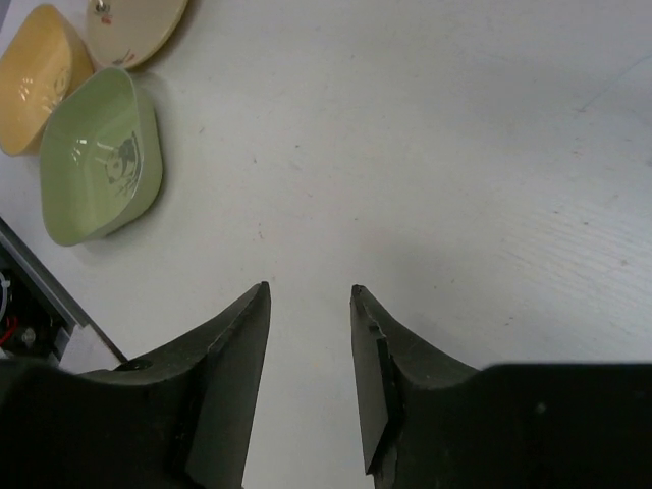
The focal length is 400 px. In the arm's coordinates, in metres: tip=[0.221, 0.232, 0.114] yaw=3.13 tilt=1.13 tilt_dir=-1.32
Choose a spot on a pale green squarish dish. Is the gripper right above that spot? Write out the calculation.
Pale green squarish dish: pixel (100, 150)
Where the gripper would land: (395, 304)
Offset right in the image ≈ -0.292 m
Offset up in the image ≈ 0.154 m
Image right, in the arm's axes = (cos(yaw), sin(yaw)) = (cos(3.13), sin(3.13)) = (-1.000, 0.012)
Image up, in the arm's axes = (-sin(yaw), cos(yaw)) = (-0.012, -1.000)
Move = offset right · image right + offset up · image up = -0.292 · (-1.000, 0.012) + 0.154 · (-0.012, -1.000) = (0.290, -0.158) m
Target = tip + move = (0.221, 0.232) + (0.290, -0.158) = (0.511, 0.074) m
Length of the move = √(0.290² + (-0.158)²) = 0.330 m
Lined up (within 0.02 m)? 0.330 ≥ 0.02, so no
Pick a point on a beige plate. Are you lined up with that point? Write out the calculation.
Beige plate: pixel (127, 31)
Where the gripper would land: (395, 304)
Offset right in the image ≈ -0.260 m
Offset up in the image ≈ 0.269 m
Image right, in the arm's axes = (cos(yaw), sin(yaw)) = (cos(3.13), sin(3.13)) = (-1.000, 0.012)
Image up, in the arm's axes = (-sin(yaw), cos(yaw)) = (-0.012, -1.000)
Move = offset right · image right + offset up · image up = -0.260 · (-1.000, 0.012) + 0.269 · (-0.012, -1.000) = (0.257, -0.272) m
Target = tip + move = (0.221, 0.232) + (0.257, -0.272) = (0.478, -0.040) m
Length of the move = √(0.257² + (-0.272)²) = 0.374 m
Lined up (within 0.02 m)? 0.374 ≥ 0.02, so no
